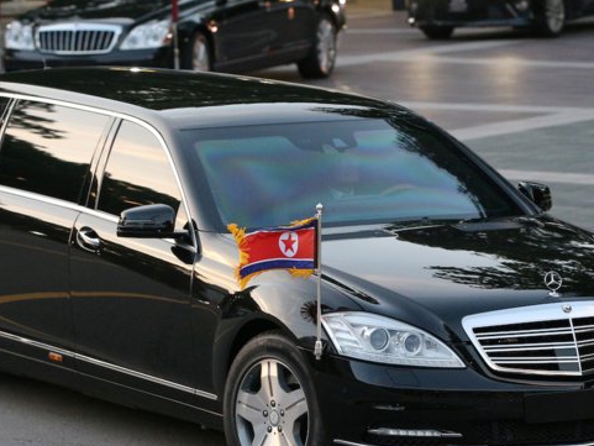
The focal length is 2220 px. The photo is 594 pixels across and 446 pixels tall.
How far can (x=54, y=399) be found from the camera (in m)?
9.85

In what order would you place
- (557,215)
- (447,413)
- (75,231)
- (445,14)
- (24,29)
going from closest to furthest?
(447,413) → (75,231) → (557,215) → (24,29) → (445,14)

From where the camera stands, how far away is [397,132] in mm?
9221

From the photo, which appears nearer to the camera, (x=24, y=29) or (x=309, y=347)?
(x=309, y=347)

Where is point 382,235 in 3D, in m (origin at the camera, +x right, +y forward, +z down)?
(0.32, 8.39, 0.05)

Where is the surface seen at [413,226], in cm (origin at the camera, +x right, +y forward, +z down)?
(45, 856, 1)

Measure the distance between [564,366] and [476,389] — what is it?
14.4 inches

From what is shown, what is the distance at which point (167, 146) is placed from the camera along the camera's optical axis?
8.78 meters

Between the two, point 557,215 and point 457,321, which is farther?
point 557,215

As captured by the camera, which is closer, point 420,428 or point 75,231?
point 420,428

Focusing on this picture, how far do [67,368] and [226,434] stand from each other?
120cm

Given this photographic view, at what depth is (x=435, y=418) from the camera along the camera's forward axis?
7.54 m

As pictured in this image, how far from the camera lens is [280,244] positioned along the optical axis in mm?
7883

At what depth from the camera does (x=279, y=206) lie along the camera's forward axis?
28.1 ft

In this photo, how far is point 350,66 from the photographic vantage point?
27.4 m

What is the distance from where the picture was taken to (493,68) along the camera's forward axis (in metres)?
26.6

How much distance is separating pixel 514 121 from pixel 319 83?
4.89 metres

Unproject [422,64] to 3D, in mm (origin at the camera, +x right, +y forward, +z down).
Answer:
(1543, 27243, -1937)

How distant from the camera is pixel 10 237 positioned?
367 inches

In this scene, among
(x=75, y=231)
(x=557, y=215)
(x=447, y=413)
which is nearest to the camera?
(x=447, y=413)

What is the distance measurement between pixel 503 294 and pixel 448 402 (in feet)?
1.58

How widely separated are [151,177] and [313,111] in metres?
0.78

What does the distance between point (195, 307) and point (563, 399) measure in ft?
4.87
